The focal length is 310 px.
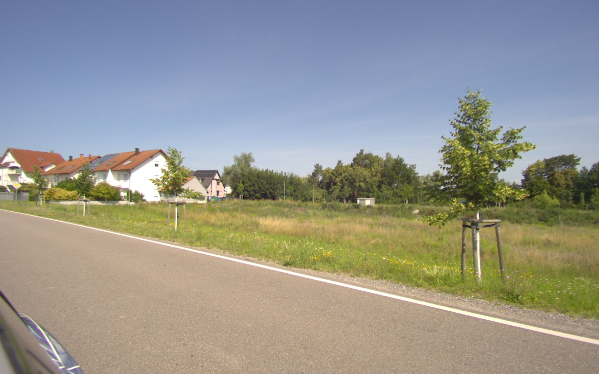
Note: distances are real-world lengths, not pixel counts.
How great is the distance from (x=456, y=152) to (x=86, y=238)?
37.6 ft

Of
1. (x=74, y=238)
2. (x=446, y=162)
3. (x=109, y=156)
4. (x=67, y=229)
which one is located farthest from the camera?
(x=109, y=156)

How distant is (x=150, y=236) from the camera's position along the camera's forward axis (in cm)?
1122

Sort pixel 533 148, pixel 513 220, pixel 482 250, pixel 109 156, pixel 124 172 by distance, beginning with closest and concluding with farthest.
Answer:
pixel 533 148 < pixel 482 250 < pixel 513 220 < pixel 124 172 < pixel 109 156

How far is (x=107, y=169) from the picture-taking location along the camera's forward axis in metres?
60.4

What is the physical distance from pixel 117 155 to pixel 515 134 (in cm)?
7620

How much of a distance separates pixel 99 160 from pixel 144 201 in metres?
27.7

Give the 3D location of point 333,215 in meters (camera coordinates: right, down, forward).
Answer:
(6.14, 4.59, 49.26)

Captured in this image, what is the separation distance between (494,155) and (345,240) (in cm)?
2032

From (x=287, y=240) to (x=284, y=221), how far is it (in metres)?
13.8

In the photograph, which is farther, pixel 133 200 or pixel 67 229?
pixel 133 200

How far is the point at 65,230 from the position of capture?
1278 cm

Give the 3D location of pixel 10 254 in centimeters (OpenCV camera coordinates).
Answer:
(-703, 166, 770)

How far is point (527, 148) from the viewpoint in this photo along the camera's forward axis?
5.48 meters

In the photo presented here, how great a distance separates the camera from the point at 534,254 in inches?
731

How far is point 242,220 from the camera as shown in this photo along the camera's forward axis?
38.4m

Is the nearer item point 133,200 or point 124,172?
point 133,200

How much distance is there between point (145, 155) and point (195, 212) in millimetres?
23166

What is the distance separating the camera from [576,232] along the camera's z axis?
30522 mm

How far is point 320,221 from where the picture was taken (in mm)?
42041

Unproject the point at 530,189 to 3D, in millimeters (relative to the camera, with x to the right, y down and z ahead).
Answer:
(4091, 65, 5407)

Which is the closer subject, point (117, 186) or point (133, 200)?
point (133, 200)

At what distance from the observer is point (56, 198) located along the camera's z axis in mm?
46761
